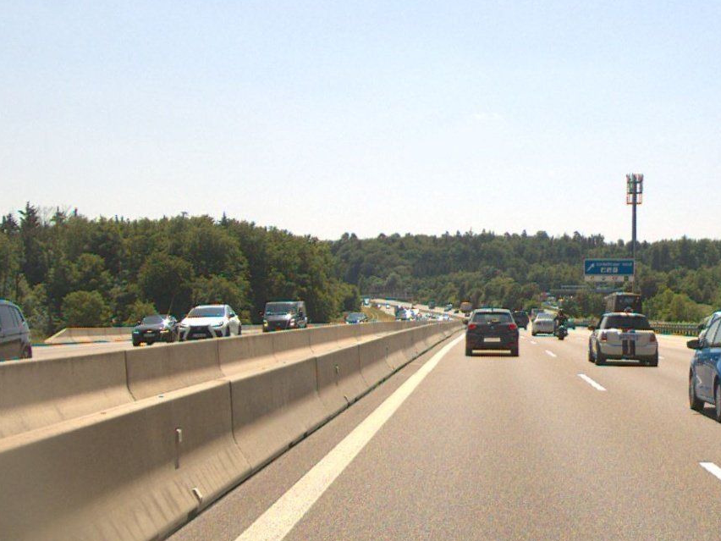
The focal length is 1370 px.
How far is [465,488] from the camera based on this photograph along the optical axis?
1146 cm

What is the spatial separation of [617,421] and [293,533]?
9.63m

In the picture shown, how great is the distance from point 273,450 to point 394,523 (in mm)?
3812

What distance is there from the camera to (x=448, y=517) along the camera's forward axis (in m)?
9.95

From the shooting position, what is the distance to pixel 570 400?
2182 cm

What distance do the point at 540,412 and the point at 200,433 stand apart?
9515 millimetres

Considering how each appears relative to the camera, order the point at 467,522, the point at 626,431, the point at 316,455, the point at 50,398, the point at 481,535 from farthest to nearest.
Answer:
the point at 626,431, the point at 50,398, the point at 316,455, the point at 467,522, the point at 481,535

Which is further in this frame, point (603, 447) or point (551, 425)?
point (551, 425)

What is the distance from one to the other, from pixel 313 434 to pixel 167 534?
7.21m

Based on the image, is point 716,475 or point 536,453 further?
point 536,453

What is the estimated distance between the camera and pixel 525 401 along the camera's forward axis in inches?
844

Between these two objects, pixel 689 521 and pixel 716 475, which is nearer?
pixel 689 521

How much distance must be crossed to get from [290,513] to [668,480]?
371 centimetres

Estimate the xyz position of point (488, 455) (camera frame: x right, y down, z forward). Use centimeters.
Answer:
(130, 181, 1388)

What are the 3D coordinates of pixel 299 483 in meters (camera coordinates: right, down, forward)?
(-0.51, 1.72, 11.71)

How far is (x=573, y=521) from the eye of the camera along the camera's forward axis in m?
9.61

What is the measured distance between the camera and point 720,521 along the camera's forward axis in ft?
31.3

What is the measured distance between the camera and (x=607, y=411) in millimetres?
19788

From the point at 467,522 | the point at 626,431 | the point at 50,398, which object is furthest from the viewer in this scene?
the point at 626,431

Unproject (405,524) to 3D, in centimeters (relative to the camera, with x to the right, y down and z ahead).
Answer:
(31, 168, 951)

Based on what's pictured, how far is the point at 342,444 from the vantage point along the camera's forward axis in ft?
49.2

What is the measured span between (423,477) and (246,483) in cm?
157

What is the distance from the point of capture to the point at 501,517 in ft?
31.9
